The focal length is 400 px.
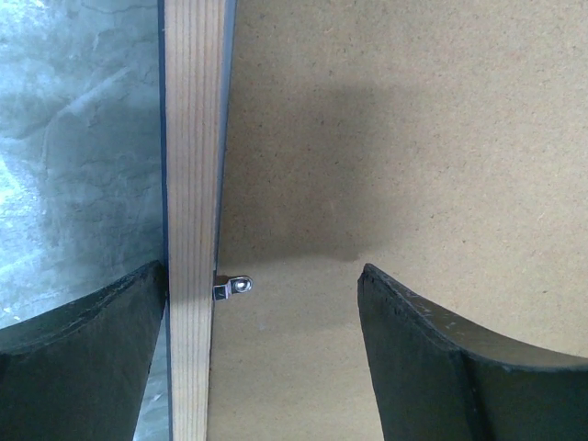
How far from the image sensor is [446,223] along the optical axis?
17.4 centimetres

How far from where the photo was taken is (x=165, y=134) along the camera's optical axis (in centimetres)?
11.7

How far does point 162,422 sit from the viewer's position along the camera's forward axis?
192mm

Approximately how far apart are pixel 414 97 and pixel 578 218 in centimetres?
11.1

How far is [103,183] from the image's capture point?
126 mm

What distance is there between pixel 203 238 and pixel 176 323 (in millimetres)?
37

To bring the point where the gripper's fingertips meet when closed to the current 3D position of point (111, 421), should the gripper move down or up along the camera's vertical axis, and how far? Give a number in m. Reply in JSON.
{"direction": "down", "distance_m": 0.033}

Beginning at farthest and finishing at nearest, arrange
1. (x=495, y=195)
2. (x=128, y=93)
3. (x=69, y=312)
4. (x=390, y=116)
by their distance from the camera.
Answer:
(x=495, y=195), (x=390, y=116), (x=128, y=93), (x=69, y=312)

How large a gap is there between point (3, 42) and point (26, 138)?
2.6cm

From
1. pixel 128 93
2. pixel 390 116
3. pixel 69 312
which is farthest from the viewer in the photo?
pixel 390 116

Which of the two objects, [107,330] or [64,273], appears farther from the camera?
[64,273]

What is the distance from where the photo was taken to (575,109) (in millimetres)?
164

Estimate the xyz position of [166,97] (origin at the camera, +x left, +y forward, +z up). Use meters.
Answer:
(0.037, 0.112, 0.035)

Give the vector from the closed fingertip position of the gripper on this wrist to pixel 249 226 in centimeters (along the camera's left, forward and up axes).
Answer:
(0.5, 0.1, 1.6)

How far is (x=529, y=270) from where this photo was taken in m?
0.200

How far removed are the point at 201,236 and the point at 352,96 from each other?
0.233ft

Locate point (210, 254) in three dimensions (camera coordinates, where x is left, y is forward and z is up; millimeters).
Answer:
(29, 139, -12)

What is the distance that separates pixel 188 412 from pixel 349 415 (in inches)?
3.64

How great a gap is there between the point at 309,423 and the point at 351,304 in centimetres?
7.9

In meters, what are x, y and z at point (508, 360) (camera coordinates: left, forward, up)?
(-0.034, 0.064, -0.023)

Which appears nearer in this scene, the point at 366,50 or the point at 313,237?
the point at 366,50

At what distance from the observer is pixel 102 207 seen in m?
0.130

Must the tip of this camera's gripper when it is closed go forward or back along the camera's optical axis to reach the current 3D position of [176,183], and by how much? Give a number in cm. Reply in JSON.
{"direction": "back", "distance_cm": 2.6}

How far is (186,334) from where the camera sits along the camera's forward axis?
0.495 ft

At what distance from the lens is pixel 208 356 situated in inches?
6.31

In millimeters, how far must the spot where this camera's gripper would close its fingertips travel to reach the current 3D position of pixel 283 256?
15

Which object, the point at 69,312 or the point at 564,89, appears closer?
the point at 69,312
